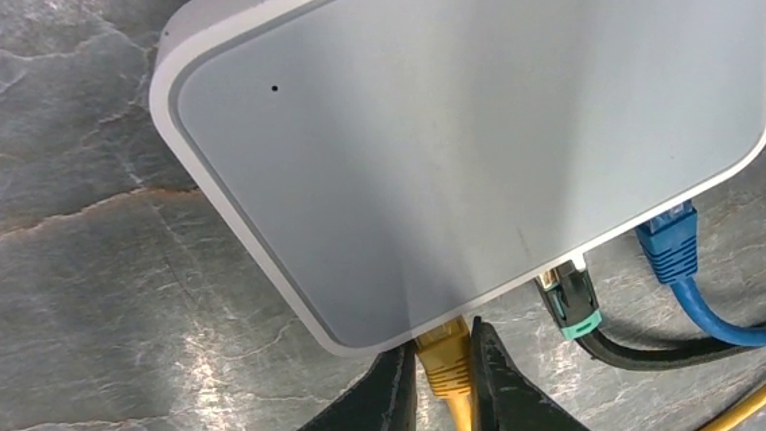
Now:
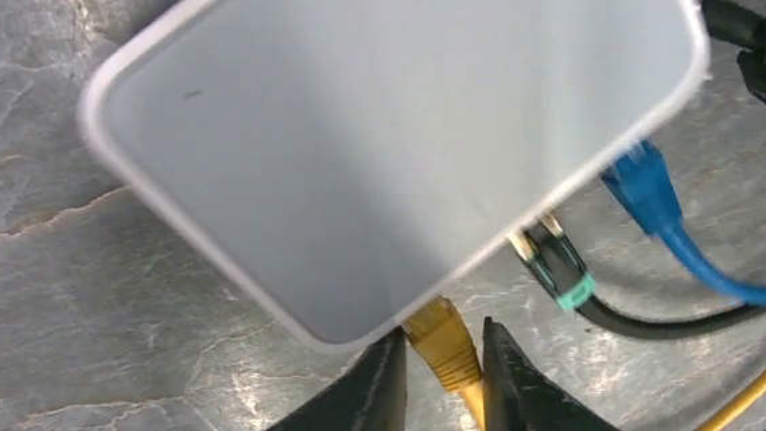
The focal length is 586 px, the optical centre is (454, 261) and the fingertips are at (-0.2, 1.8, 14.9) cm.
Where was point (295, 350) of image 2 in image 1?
[294, 372]
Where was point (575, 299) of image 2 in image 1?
[579, 331]
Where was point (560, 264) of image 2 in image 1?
[577, 298]
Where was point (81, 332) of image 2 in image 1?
[60, 347]
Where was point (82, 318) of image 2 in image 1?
[62, 333]
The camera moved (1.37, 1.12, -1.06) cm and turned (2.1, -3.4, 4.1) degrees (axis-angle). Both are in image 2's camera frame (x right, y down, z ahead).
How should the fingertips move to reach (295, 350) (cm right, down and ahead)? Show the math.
Same point in image 1: (294, 372)
Lens distortion: small
With the camera's turn undone = (294, 372) rotated by (-2.1, 3.4, -4.1) degrees = (339, 403)
Disparity in y = 403 - 350 = 53 px
Pixels from centre = 403 - 261 = 142 px
Depth = (focal length * move down - pixels from centre * move ahead) / disparity = (586 * 1.12 - 142 * (-1.06)) / 53 = (656.32 - (-150.52)) / 53 = 806.84 / 53 = 15.2 cm
Right of the camera = (x - centre x) * depth / focal length = (295 - 454) * 15.2 / 586 = -4.1 cm
Down from the camera = (y - centre y) * depth / focal length = (350 - 261) * 15.2 / 586 = 2.3 cm
Offset = (right, down, depth) - fingertips = (-4.1, 2.3, 15.2) - (-0.2, 1.8, 14.9) = (-3.9, 0.5, 0.3) cm
Is that point where the fingertips would close? maybe
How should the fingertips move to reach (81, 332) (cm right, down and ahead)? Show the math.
Same point in image 1: (60, 347)
Lens distortion: small
With the camera's turn undone = (60, 347) rotated by (-2.1, 3.4, -4.1) degrees = (114, 391)
Disparity in y = 391 - 332 = 59 px
Pixels from centre = 391 - 261 = 130 px
Depth = (focal length * move down - pixels from centre * move ahead) / disparity = (586 * 1.12 - 130 * (-1.06)) / 59 = (656.32 - (-137.8)) / 59 = 794.12 / 59 = 13.5 cm
Right of the camera = (x - centre x) * depth / focal length = (81 - 454) * 13.5 / 586 = -8.6 cm
Down from the camera = (y - centre y) * depth / focal length = (332 - 261) * 13.5 / 586 = 1.6 cm
Offset = (right, down, depth) - fingertips = (-8.6, 1.6, 13.5) - (-0.2, 1.8, 14.9) = (-8.4, -0.2, -1.4) cm
Is that point where the fingertips would close? no
